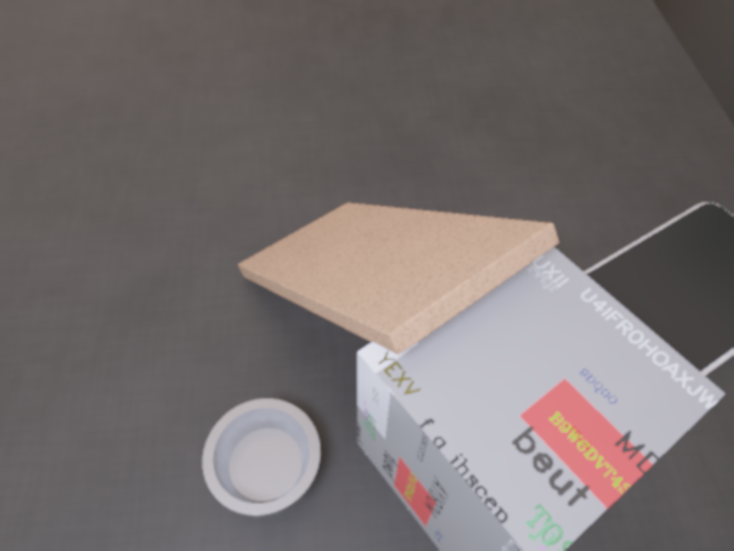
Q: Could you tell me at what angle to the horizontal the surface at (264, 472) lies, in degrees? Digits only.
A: 0
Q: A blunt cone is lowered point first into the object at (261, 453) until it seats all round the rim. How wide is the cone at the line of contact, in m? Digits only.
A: 0.04
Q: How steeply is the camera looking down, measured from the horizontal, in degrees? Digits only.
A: 56
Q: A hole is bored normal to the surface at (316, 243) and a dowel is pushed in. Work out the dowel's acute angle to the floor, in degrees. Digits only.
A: 51
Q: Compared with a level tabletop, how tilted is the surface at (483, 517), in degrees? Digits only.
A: 90
